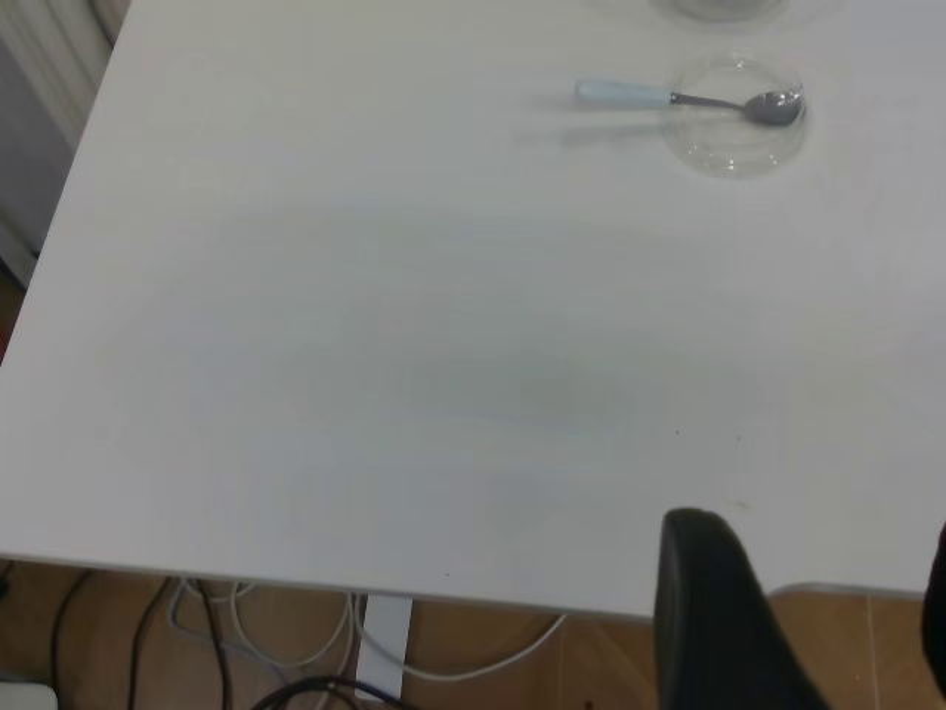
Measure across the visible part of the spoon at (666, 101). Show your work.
True span: about 13.8 cm
Edge pixels: (576, 96), (802, 109)
Apparent span = sqrt((802 - 576)^2 + (109 - 96)^2) = 226 px
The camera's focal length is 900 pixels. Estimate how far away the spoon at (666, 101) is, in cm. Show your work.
Depth = focal length * true span / apparent span = 900 * 13.8 / 226 = 55.0 cm
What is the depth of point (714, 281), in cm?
51.8
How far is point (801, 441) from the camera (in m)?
0.477
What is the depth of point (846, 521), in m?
0.458
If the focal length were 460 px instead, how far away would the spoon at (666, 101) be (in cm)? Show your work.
Depth = focal length * true span / apparent span = 460 * 13.8 / 226 = 28.1 cm
